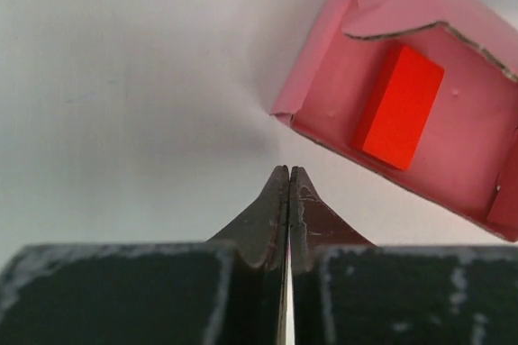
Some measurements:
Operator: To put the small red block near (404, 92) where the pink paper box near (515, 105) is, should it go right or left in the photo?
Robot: right
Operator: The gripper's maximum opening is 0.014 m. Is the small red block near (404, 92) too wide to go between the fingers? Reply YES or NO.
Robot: YES
